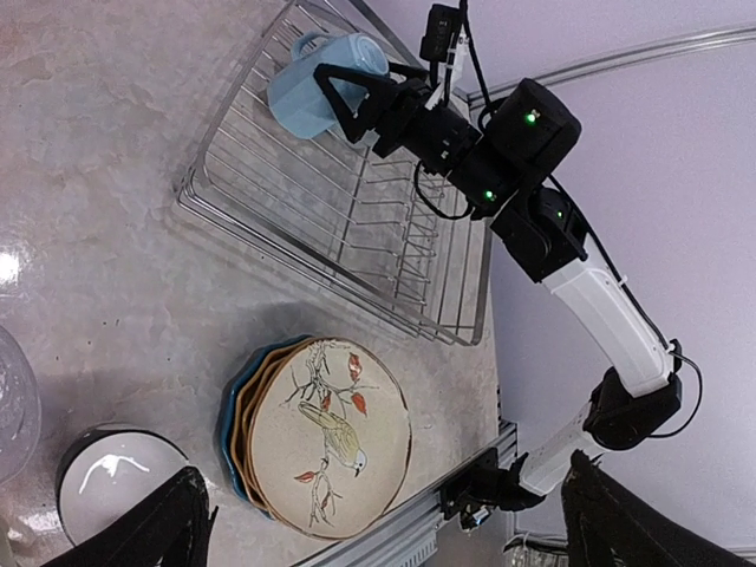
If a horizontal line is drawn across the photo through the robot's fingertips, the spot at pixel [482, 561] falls below it.
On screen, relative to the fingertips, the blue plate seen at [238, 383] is higher.
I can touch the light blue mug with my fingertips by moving 8 cm left, 8 cm up and 35 cm forward.
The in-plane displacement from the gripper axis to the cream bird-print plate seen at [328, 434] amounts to 5 cm left and 22 cm down.
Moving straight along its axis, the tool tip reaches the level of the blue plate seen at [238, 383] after 22 cm.
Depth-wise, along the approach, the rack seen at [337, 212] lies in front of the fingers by 39 cm.
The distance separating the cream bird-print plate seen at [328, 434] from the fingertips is 31 cm.
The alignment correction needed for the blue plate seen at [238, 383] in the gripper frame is 13 cm left and 15 cm down.
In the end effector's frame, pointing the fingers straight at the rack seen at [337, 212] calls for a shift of 5 cm left and 4 cm down.
